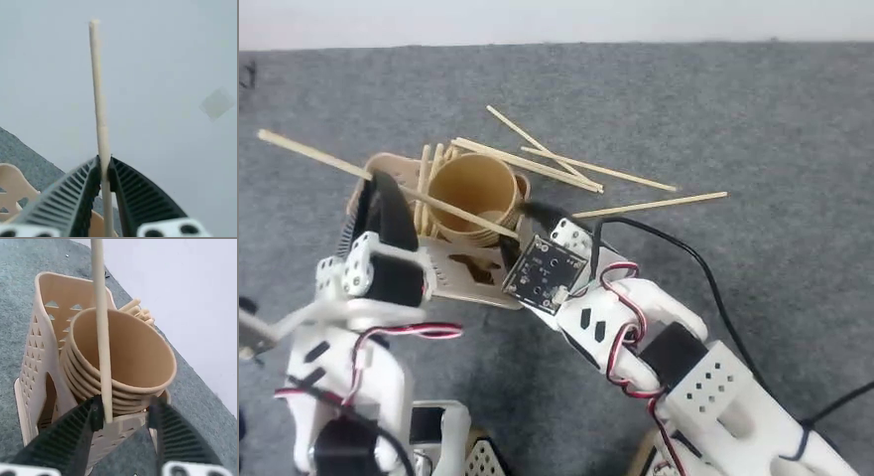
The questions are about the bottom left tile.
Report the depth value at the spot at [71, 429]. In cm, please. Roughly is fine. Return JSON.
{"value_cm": 10}
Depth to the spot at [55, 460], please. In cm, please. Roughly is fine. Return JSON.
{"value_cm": 8}
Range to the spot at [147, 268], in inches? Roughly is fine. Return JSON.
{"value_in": 28}
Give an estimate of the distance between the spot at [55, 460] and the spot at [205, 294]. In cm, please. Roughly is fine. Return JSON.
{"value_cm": 59}
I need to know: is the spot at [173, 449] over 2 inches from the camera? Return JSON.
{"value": true}
